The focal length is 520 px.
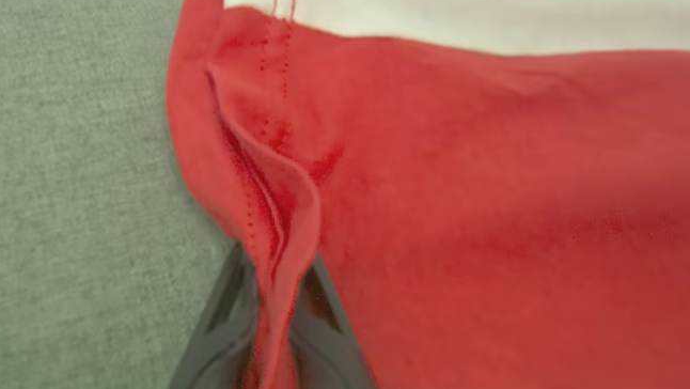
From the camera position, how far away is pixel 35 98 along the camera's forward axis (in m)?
0.111

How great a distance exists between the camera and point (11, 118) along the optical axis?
0.107m

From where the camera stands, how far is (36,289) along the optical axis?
86 mm

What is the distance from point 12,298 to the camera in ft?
0.276

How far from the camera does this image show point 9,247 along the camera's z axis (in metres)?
0.089

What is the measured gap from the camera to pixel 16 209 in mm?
94

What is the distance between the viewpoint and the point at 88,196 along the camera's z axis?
98mm

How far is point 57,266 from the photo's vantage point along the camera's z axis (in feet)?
0.292
